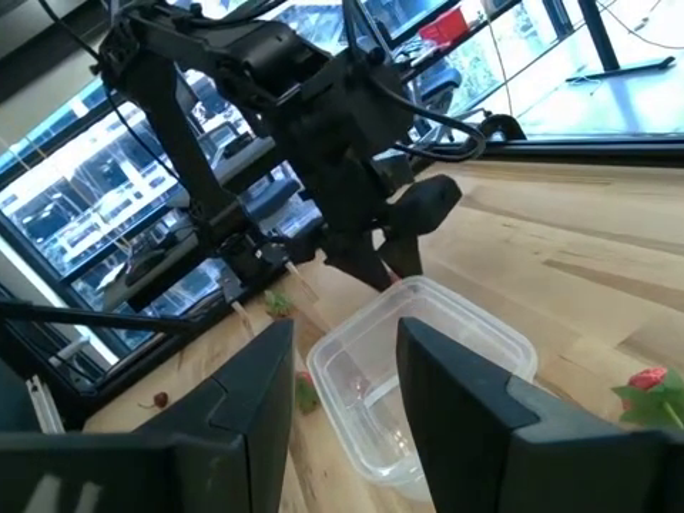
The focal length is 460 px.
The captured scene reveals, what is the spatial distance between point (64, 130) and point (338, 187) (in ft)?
11.305

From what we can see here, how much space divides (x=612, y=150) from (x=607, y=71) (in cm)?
303.0

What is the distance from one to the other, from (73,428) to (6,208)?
10.487ft

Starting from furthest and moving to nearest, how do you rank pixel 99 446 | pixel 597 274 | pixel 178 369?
pixel 178 369
pixel 597 274
pixel 99 446

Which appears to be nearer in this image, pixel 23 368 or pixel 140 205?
pixel 23 368

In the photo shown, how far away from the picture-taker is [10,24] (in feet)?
9.322

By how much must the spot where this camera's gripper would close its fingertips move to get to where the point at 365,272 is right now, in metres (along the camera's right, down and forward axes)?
(0.021, -0.002, 0.366)

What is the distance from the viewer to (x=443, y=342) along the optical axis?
9.2 cm

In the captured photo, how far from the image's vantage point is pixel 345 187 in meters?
0.432

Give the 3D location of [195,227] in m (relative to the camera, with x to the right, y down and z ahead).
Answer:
(-0.230, -0.046, 0.712)

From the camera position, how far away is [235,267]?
75.2 cm

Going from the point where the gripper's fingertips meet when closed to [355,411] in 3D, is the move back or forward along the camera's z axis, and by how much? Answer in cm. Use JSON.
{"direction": "forward", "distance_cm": 26.0}

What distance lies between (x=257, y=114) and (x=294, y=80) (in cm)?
4.7

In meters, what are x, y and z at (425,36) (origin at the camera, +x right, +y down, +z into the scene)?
(0.423, -1.133, 2.413)

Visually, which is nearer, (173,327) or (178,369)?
(178,369)

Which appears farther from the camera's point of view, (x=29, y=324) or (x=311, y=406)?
(x=29, y=324)

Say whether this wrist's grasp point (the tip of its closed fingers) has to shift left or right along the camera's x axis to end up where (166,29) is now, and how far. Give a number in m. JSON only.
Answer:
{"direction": "left", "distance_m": 0.182}

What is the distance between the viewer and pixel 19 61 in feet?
9.640

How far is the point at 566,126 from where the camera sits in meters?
2.686

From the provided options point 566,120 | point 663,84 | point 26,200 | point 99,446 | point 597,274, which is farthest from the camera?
point 26,200

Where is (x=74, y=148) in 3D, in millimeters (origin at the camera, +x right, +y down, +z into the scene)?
(-1926, -776, 3180)

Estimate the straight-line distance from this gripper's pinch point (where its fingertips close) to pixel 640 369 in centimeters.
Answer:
25.4

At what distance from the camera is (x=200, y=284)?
3.775ft

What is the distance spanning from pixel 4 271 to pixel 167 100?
3.361 metres

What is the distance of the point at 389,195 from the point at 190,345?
0.460 meters

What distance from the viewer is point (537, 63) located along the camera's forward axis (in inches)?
136.29

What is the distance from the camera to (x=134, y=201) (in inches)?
132.97
